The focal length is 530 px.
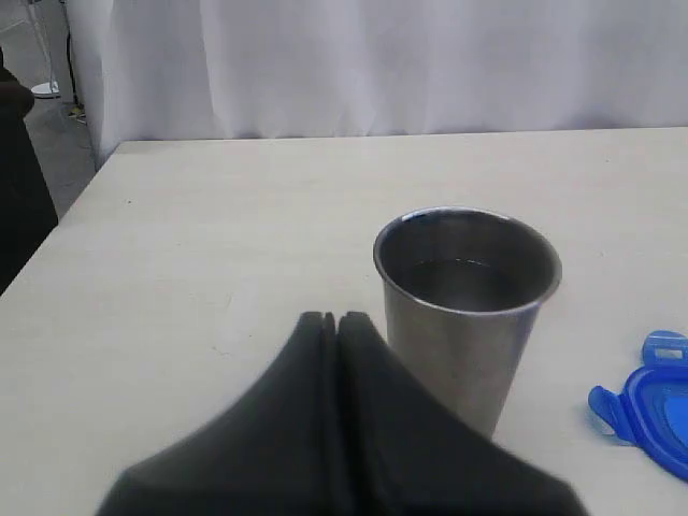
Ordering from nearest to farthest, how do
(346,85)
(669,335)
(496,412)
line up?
1. (496,412)
2. (669,335)
3. (346,85)

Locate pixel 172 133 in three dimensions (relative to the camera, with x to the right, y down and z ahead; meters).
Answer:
(-0.214, -0.127, 0.674)

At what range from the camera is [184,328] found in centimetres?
39.0

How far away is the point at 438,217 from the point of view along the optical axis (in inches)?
11.31

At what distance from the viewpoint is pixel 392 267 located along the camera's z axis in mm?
280

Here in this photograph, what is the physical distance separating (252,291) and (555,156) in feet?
1.303

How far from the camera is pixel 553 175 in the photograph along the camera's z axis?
576mm

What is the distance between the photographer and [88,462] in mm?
300

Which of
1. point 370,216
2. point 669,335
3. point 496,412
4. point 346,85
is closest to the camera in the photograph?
point 496,412

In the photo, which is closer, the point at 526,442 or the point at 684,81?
the point at 526,442

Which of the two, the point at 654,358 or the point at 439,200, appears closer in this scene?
the point at 654,358

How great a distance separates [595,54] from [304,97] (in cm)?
35.3

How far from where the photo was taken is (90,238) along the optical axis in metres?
0.493

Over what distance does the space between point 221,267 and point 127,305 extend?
0.080 meters

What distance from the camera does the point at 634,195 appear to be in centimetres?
53.6

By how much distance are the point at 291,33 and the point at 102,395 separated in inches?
17.32

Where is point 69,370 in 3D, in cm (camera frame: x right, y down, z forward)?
(-18.2, 9.1, 35.8)

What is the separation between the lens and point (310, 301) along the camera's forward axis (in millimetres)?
411

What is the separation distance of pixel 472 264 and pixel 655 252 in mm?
249

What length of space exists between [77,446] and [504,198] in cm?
42.3

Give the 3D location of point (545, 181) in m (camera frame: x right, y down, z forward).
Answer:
(0.217, -0.057, 0.567)

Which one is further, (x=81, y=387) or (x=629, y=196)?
(x=629, y=196)

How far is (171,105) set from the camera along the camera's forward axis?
2.143 feet
